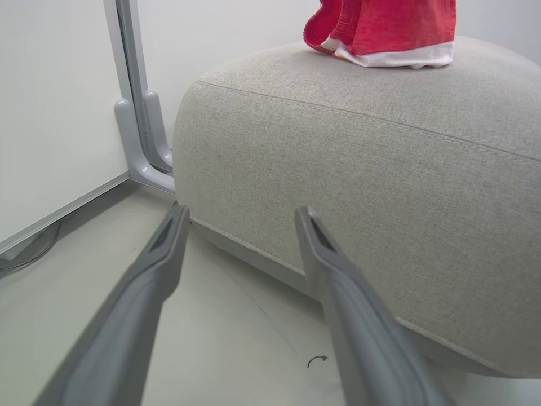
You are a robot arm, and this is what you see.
true distance the red jersey at 386,28 to the seat at 397,186 (inches):
7.5
deeper object, the seat at 397,186 vs the grey upright post at 137,129:
grey upright post
line length the spot at 217,100 to the spot at 178,228 (inches):
11.6
foreground pick, the spot at 438,185 vs the red jersey at 386,28:
spot at 438,185
measured depth of the spot at 466,106 (inches):
10.5
z offset the spot at 523,220 from the spot at 178,228 (inches):
5.7
